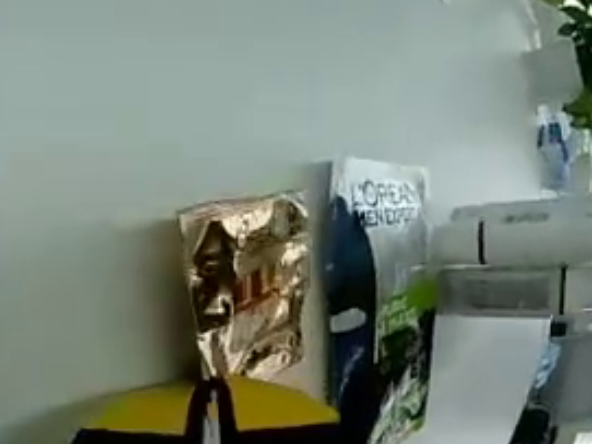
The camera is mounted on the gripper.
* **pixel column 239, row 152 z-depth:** 14.3 cm
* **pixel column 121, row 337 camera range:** 10.7 cm
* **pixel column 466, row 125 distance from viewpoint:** 36.7 cm
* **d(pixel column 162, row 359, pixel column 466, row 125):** 32.9 cm
